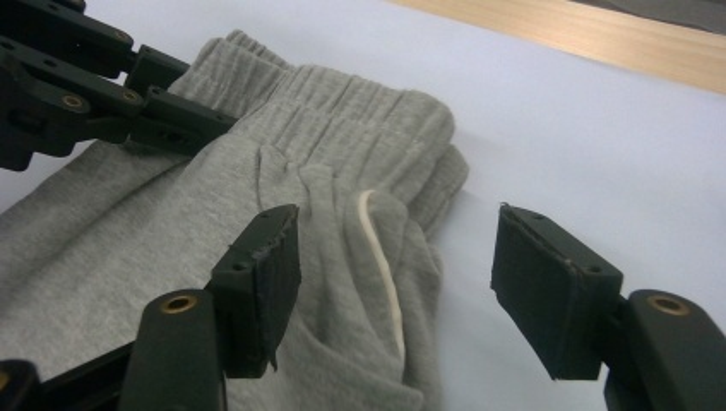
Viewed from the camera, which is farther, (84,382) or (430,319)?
(430,319)

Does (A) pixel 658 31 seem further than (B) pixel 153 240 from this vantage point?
Yes

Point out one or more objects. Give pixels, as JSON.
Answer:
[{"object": "white cord", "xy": [382, 257]}]

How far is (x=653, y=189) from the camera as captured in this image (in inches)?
6.46

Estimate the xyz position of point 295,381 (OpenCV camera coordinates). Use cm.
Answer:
(-1.5, 3.9, 8.3)

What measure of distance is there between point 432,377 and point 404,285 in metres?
0.03

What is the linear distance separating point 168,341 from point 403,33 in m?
0.23

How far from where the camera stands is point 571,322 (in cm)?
6.9

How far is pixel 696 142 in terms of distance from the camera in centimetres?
17.4

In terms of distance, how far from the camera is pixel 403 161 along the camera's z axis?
0.14 m

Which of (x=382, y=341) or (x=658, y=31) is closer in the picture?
(x=382, y=341)

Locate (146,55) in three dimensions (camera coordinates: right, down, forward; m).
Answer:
(-0.094, -0.065, 0.161)

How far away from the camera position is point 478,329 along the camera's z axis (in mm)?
141

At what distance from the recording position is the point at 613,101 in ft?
0.63

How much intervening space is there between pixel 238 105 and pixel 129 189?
6.0 centimetres

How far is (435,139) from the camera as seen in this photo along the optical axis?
0.14m

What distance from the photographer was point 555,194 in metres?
0.17

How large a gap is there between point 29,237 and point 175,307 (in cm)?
12.6
